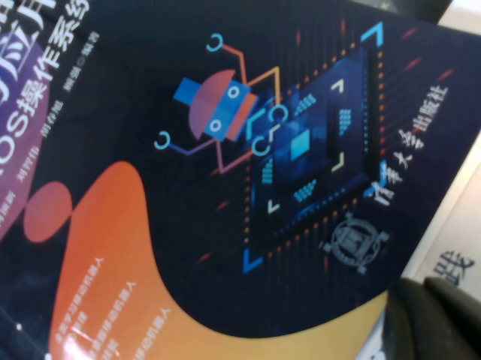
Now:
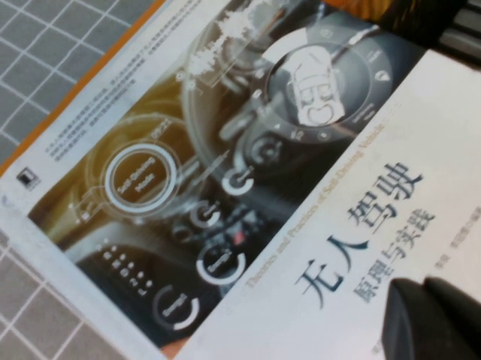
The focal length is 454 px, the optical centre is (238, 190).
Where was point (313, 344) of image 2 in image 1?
out of view
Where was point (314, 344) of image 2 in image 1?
out of view
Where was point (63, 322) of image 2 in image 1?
out of view
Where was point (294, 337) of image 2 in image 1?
out of view
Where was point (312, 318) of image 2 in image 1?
out of view
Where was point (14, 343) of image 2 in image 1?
out of view
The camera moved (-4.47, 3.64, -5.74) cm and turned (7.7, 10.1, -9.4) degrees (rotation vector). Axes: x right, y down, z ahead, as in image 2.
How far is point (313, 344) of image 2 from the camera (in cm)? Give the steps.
Same point in image 1: out of view, so can't triangulate
Depth ~ 18.5 cm
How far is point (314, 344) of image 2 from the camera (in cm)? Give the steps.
Same point in image 1: out of view, so can't triangulate
Depth ~ 18.5 cm
